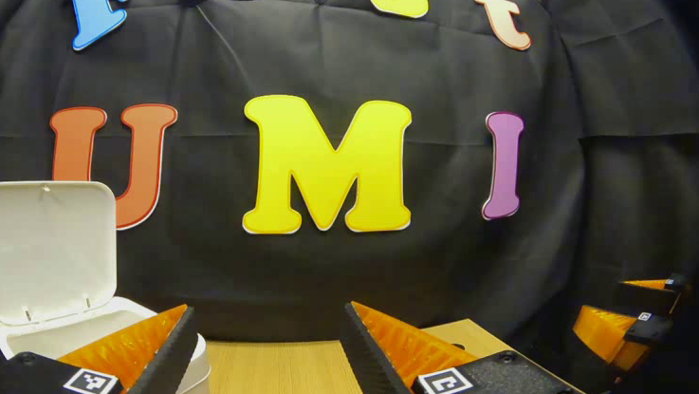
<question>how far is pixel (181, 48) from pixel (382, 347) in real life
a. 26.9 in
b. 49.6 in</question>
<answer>a.</answer>
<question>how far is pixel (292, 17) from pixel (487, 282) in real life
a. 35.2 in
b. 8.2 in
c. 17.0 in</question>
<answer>a.</answer>
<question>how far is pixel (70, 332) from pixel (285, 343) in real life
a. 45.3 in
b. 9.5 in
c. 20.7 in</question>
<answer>c.</answer>
